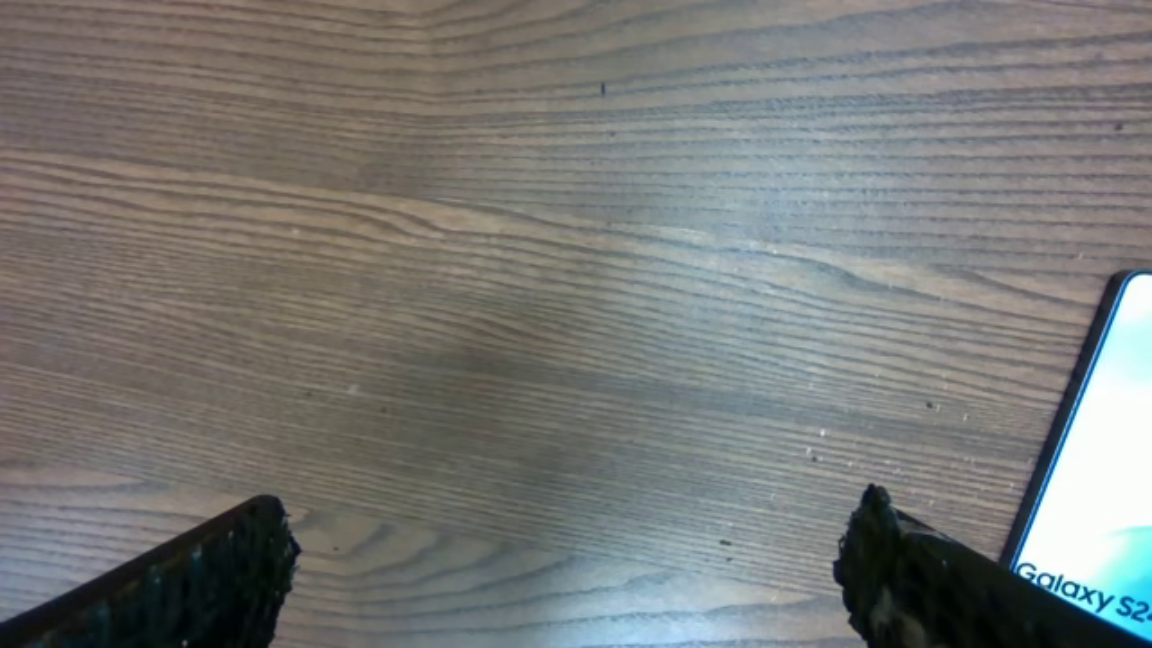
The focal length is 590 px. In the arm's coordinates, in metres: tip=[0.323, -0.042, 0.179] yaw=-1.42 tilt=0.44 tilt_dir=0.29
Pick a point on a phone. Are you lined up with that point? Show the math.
Phone: at (1077, 549)
Where the gripper would land: (600, 387)
Gap right in the image ≈ 0.217 m
Gap up in the image ≈ -0.068 m
Image right, in the arm's axes = (cos(yaw), sin(yaw)) = (cos(-1.42), sin(-1.42)) = (0.150, -0.989)
Image up, in the arm's axes = (-sin(yaw), cos(yaw)) = (0.989, 0.150)
Move = gap right × image right + gap up × image up = 0.217 × (0.150, -0.989) + (-0.068) × (0.989, 0.150) = (-0.035, -0.225) m
Target = tip + move = (0.323, -0.042) + (-0.035, -0.225) = (0.288, -0.267) m
Length of the move = √((-0.035)² + (-0.225)²) = 0.228 m
Lined up (within 0.02 m)? 0.228 ≥ 0.02, so no
